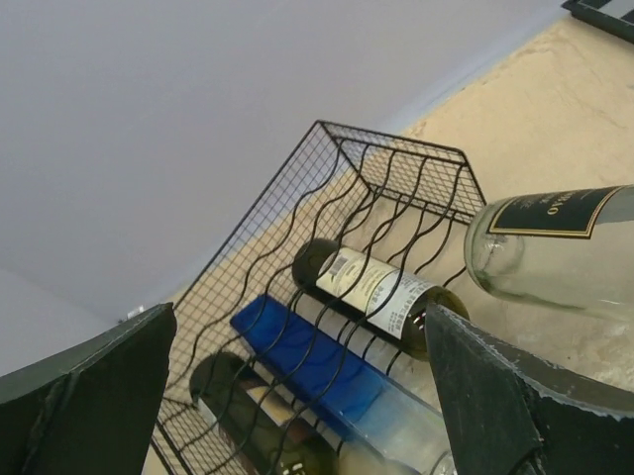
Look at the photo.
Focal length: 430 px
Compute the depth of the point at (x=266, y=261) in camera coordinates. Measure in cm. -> 65.0 cm.
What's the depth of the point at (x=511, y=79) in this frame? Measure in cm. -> 59.0 cm.
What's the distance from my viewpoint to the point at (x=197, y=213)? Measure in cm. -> 67.1 cm.
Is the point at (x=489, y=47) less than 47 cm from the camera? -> Nope.
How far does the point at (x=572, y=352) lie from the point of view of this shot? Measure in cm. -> 37.8 cm.
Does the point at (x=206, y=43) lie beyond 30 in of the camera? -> Nope.
